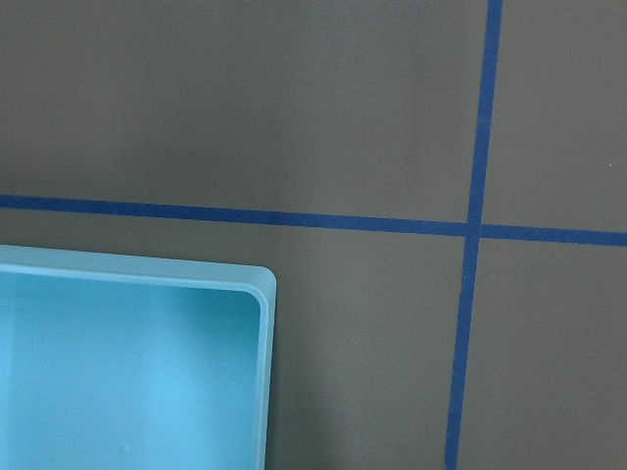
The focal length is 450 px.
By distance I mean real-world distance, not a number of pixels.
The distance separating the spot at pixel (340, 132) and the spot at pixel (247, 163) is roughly 7.3 cm.
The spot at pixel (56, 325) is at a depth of 35.1 cm.
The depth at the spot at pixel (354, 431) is 35.9 cm.
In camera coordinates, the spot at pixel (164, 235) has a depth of 34.8 cm.
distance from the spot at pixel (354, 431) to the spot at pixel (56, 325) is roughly 24.8 cm
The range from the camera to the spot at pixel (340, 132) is 33.6 cm.
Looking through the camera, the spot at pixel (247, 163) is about 34.1 cm away.
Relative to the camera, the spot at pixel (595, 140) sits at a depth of 33.0 cm.
